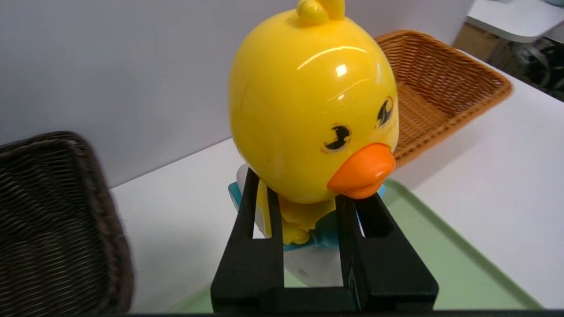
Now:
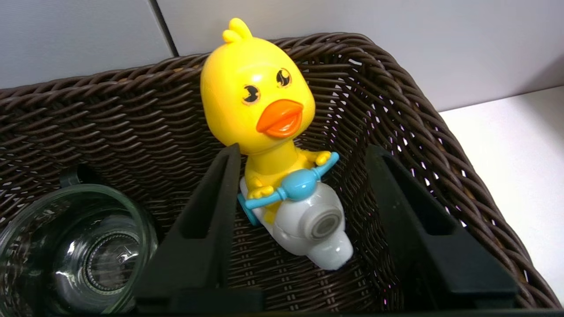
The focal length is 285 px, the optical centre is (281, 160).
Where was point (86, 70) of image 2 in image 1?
out of view
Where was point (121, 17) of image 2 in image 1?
out of view
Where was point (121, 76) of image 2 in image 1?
out of view
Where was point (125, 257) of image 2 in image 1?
out of view
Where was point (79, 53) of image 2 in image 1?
out of view
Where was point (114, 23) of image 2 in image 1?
out of view
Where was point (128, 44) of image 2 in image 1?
out of view
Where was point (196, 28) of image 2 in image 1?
out of view
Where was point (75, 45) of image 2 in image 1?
out of view
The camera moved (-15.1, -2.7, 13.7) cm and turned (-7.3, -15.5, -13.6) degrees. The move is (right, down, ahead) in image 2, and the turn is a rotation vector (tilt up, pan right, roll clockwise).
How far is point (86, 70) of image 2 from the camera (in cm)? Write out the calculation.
Same point in image 1: out of view, so can't triangulate
Depth by eye ≈ 17.0 cm
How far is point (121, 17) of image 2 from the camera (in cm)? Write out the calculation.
Same point in image 1: out of view, so can't triangulate
Depth by eye ≈ 15.1 cm
